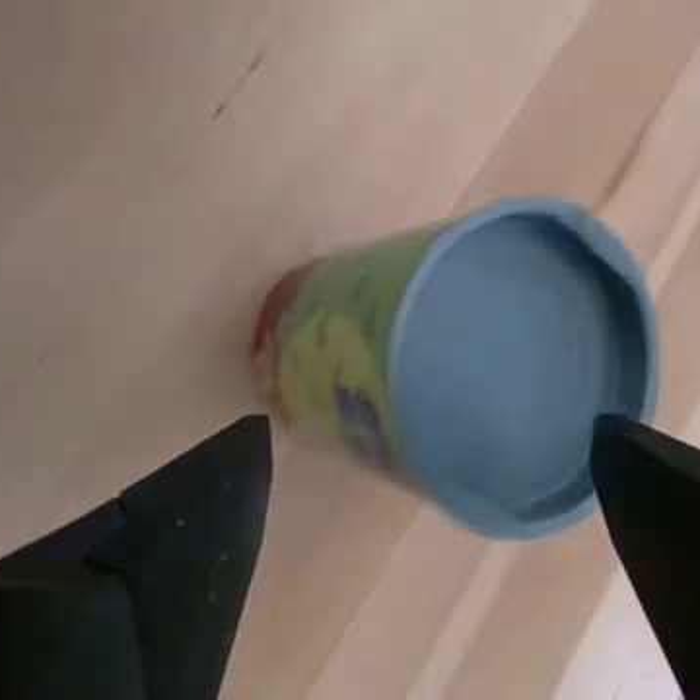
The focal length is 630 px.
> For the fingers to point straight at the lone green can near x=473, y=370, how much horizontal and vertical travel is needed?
0.3in to the right / 0.4in up
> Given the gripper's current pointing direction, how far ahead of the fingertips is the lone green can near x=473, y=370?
roughly 0.6in
